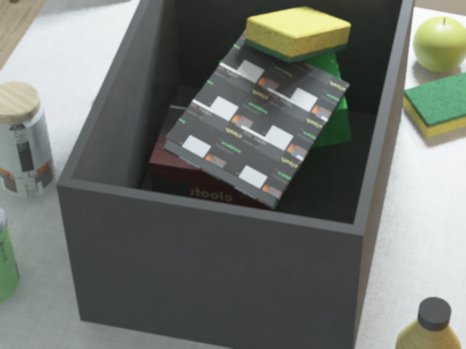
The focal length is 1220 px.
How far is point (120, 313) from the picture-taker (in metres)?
1.314

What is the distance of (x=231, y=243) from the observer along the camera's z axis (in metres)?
1.186

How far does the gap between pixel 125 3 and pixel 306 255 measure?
0.672m

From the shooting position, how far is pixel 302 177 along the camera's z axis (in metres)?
1.482

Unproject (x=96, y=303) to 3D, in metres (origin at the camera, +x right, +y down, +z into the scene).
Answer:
(-0.147, 0.139, 1.312)

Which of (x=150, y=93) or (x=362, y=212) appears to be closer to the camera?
(x=362, y=212)

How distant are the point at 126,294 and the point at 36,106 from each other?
249 mm

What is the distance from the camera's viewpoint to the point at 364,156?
1.503m

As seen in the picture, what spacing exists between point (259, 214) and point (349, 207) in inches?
12.39

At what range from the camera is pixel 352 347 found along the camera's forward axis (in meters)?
1.263

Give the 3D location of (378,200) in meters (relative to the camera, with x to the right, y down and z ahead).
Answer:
(0.158, 0.028, 1.319)

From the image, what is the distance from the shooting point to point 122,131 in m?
1.350

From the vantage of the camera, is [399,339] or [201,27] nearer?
[399,339]

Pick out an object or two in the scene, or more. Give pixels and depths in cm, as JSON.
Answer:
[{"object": "book", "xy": [256, 121], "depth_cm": 129.9}, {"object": "jar", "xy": [24, 142], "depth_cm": 139.4}]

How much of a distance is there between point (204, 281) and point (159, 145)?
252 millimetres

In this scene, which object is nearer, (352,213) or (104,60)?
(352,213)

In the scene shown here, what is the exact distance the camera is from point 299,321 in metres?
1.250

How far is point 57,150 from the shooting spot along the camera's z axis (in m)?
1.523
